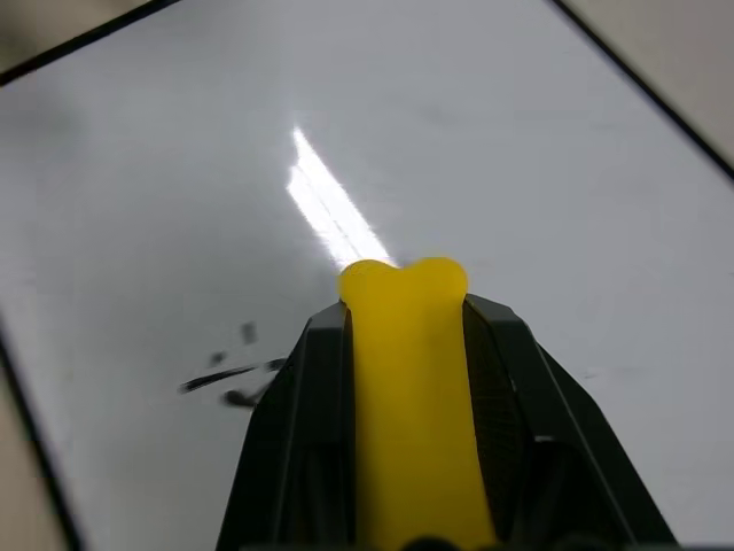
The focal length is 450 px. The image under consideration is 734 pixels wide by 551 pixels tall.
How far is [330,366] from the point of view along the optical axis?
0.07 meters

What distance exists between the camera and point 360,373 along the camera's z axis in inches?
3.49

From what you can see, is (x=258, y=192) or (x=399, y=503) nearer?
(x=399, y=503)

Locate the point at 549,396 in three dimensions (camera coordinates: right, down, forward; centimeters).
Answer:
(2.7, 1.8, 6.6)

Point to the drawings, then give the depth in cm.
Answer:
(213, 379), 13.3 cm

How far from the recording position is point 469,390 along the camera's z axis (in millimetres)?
88

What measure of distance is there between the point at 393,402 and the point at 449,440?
0.01 m

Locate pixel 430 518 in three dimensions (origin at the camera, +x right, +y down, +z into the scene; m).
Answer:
(0.011, 0.040, 0.074)

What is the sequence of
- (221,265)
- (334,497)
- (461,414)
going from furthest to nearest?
1. (221,265)
2. (461,414)
3. (334,497)

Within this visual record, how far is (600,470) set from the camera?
59mm

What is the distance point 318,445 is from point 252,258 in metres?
0.09

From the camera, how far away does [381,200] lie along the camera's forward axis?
0.482 feet

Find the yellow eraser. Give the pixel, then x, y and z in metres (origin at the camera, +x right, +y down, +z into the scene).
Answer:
[413, 389], at (0.010, 0.022, 0.087)

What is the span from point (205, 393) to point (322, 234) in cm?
5.9

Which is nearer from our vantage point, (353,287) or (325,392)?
(325,392)

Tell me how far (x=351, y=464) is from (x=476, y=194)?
0.10 metres

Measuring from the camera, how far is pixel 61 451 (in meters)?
0.13

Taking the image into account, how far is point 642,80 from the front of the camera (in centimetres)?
16.0

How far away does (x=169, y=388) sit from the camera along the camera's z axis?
0.13 m
